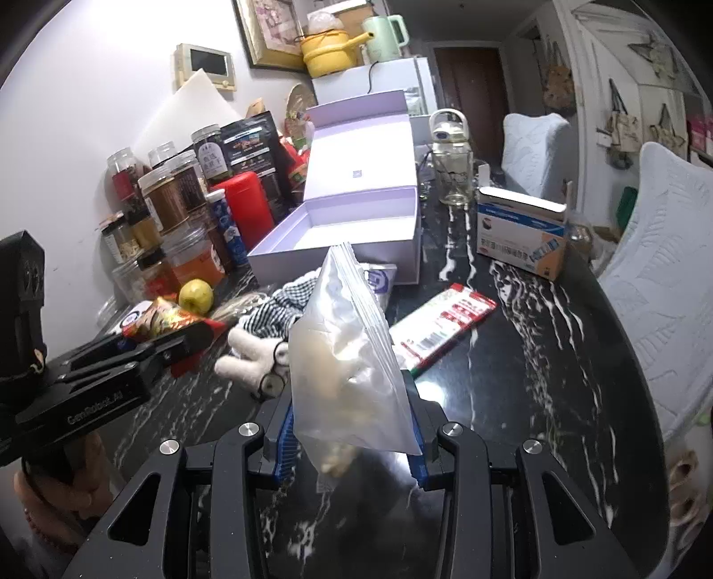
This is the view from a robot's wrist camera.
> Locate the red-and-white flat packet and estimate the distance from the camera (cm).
column 446, row 325, 24cm
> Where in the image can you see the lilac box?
column 357, row 231
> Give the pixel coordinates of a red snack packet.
column 170, row 320
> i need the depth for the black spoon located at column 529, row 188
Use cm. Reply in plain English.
This image doesn't seem to have a black spoon in it.
